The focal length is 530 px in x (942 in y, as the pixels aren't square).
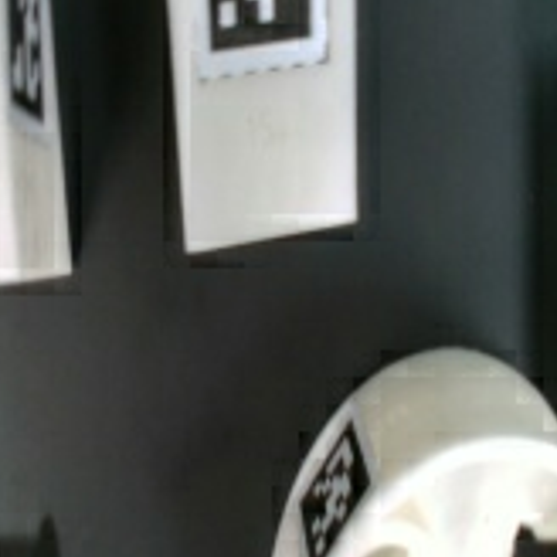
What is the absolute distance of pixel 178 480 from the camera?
155 mm

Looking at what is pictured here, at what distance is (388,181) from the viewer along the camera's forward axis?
0.15m

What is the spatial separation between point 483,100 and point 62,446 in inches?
5.01

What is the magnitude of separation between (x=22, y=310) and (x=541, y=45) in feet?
0.47

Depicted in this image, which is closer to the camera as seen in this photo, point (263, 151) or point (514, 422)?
point (263, 151)

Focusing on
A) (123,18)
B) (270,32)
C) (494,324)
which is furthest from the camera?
(494,324)

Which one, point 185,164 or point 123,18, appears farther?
point 123,18

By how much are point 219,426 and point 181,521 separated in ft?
0.07

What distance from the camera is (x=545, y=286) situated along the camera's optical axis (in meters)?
0.16

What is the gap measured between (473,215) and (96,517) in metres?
0.12

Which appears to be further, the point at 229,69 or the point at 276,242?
the point at 276,242

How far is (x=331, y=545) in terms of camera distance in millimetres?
133

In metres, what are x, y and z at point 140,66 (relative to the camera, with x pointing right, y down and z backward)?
(-0.035, -0.030, -0.135)

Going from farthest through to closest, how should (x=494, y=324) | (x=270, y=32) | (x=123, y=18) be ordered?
(x=494, y=324) → (x=123, y=18) → (x=270, y=32)

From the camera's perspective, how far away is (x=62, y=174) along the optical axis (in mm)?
131

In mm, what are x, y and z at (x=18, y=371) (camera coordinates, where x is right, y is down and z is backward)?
(-72, 14, -145)

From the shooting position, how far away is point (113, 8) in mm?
132

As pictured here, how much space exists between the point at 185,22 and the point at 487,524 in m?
0.12

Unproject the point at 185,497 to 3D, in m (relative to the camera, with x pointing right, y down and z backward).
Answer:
(-0.027, 0.036, -0.156)

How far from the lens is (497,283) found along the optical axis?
155 millimetres

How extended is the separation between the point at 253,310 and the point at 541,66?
0.08 metres

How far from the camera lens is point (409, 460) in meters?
0.13

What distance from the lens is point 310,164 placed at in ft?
0.36
